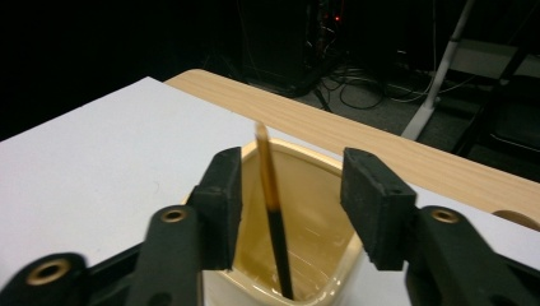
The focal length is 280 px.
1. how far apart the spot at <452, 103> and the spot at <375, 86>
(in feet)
approx. 1.5 feet
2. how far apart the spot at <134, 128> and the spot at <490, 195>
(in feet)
approx. 1.4 feet
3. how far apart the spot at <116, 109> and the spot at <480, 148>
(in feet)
approx. 4.9 feet
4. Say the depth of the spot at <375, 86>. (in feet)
approx. 5.8 feet
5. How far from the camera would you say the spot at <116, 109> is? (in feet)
approx. 1.4 feet
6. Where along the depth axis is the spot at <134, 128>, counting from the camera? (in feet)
approx. 1.2 feet
